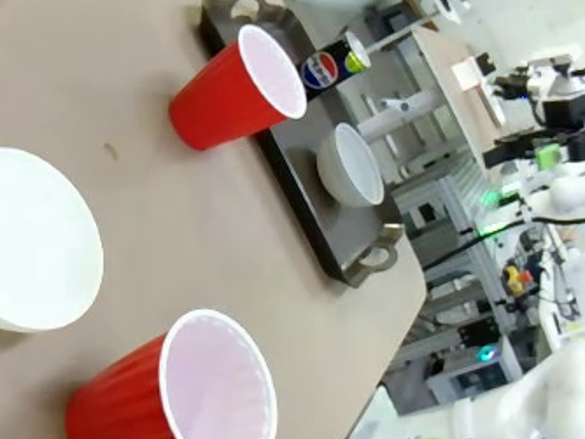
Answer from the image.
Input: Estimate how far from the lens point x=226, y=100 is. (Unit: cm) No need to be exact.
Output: I'd say 55 centimetres.
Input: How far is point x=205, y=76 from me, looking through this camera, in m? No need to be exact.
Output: It's about 0.57 metres away.
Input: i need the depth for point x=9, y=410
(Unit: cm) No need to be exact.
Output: It's 33 centimetres away.
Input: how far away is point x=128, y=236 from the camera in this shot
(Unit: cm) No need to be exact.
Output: The depth is 48 centimetres.
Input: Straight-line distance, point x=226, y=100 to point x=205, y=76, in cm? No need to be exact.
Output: 3 centimetres
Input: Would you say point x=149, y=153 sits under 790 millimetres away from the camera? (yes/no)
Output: Yes
